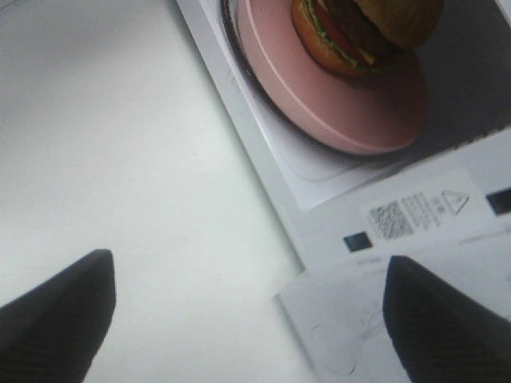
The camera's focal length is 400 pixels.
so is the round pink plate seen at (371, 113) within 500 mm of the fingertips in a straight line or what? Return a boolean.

True

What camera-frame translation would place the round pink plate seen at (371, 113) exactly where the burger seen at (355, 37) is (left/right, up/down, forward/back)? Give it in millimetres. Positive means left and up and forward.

[+19, +54, -24]

